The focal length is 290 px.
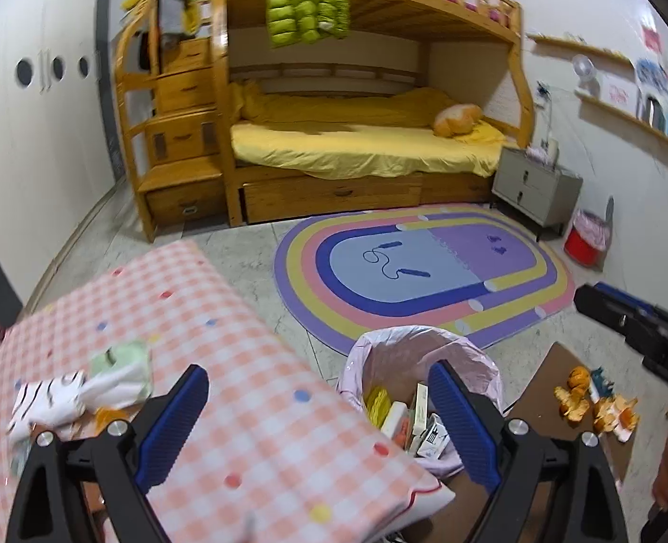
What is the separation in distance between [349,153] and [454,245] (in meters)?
0.64

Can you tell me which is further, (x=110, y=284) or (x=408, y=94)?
(x=408, y=94)

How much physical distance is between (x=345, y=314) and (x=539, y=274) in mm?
989

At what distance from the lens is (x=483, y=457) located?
0.06 meters

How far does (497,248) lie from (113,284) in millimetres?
1489

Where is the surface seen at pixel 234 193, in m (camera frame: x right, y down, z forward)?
(-0.446, -0.360, 1.239)

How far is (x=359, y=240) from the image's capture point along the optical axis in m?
1.26

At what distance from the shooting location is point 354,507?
15.7 centimetres

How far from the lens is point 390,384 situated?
21.76 inches

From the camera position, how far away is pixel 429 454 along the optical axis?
0.41 metres

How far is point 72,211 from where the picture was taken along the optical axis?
47.92 inches

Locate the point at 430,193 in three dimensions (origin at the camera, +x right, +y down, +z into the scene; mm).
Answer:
(545, -442, 1551)

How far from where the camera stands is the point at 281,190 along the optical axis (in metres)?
1.30

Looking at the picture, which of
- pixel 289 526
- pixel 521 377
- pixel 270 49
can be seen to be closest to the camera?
pixel 289 526

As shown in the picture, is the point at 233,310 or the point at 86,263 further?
the point at 86,263

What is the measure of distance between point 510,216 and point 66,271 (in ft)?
8.52

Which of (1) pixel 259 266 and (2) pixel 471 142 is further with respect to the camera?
(2) pixel 471 142

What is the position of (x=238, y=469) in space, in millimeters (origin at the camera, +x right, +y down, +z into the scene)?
(-71, 149, 176)

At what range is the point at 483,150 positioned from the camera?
1.59 m

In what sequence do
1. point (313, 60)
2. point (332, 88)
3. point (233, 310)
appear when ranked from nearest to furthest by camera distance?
point (233, 310) → point (313, 60) → point (332, 88)

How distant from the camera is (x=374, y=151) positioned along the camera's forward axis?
1.31m

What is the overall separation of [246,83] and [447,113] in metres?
1.49

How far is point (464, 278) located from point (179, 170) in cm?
138.8
